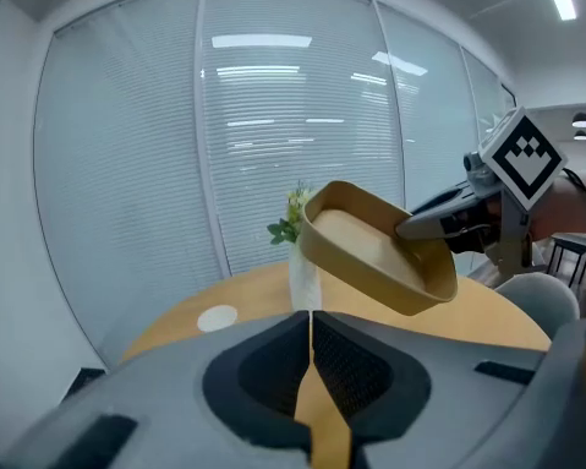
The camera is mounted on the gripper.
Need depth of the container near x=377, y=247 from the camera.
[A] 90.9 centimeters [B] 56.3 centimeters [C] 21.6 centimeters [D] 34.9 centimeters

C

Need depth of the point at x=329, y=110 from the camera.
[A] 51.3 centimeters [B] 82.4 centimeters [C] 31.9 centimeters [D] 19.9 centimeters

B

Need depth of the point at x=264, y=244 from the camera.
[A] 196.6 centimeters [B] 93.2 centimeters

B

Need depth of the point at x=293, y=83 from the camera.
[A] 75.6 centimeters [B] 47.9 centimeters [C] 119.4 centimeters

A

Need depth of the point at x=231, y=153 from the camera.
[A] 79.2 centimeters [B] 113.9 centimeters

A

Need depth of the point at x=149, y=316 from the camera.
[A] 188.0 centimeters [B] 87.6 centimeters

B

